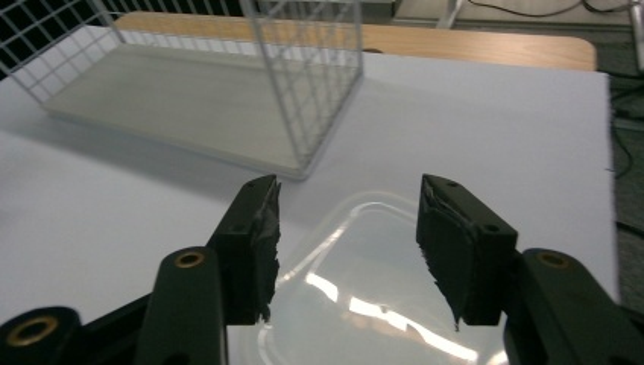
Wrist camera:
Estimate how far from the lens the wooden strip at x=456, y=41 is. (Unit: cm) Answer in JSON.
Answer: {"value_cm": 43.2}
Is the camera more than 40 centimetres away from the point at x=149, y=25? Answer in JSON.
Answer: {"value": true}
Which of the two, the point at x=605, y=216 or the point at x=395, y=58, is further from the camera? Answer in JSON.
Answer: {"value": "point at x=395, y=58"}
